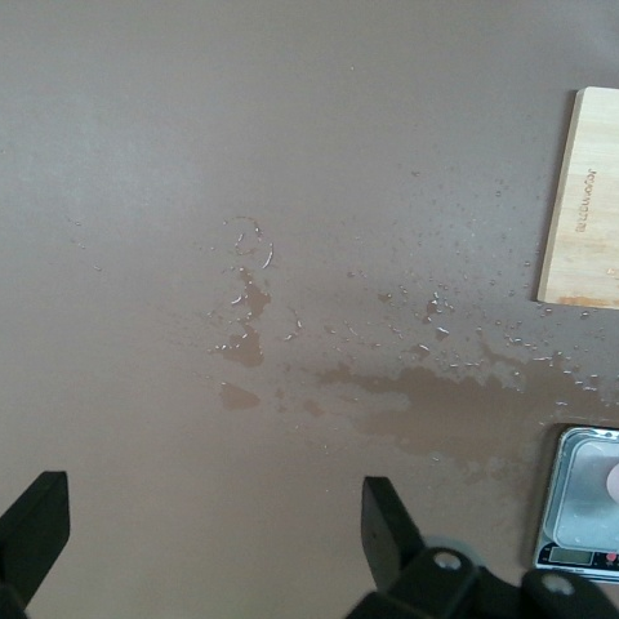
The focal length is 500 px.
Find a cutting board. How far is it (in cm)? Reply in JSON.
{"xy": [600, 257], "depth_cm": 57.0}
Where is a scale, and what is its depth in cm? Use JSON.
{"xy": [592, 538], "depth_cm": 60.4}
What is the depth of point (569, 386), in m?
0.61
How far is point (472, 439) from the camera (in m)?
0.62
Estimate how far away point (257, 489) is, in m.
0.64
